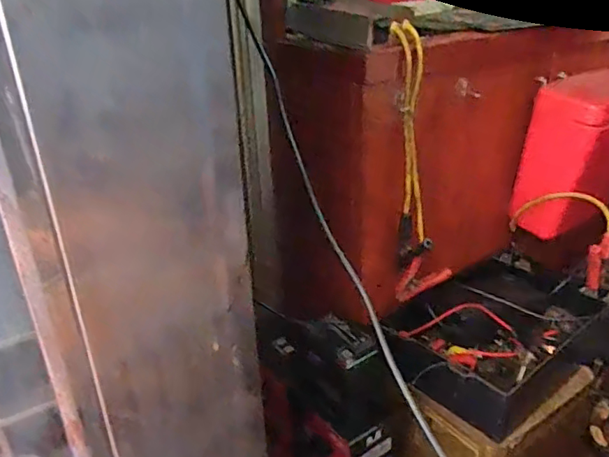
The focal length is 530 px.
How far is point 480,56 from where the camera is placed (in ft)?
2.453

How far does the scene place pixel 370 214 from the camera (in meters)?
0.765

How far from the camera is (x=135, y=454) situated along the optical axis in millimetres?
387

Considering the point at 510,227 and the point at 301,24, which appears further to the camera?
the point at 510,227

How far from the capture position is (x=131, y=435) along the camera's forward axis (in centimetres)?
38.0

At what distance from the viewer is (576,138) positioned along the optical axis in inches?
30.58

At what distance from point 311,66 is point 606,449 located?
857 mm

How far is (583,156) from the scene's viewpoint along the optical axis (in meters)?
0.788

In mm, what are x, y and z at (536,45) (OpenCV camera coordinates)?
(360, -285, 831)

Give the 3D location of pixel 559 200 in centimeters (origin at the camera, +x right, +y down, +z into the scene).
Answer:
(40.0, -4.4, 84.0)

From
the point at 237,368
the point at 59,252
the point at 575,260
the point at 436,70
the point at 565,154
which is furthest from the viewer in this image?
the point at 575,260

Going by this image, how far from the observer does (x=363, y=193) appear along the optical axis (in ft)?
2.456

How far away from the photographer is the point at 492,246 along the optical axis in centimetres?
93.7

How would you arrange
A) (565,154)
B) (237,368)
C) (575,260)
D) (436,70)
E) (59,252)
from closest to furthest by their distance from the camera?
1. (59,252)
2. (237,368)
3. (436,70)
4. (565,154)
5. (575,260)

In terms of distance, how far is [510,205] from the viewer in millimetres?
913

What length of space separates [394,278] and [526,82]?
1.237 ft

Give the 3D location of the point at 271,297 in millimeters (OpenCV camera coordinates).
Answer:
(-59, 123, 951)

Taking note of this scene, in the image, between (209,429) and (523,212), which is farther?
(523,212)

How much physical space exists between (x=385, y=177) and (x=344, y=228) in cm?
9.4

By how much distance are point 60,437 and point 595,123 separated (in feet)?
2.467

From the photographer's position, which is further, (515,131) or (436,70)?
(515,131)

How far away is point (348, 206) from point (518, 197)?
0.317m

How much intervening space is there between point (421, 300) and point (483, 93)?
32.3 centimetres
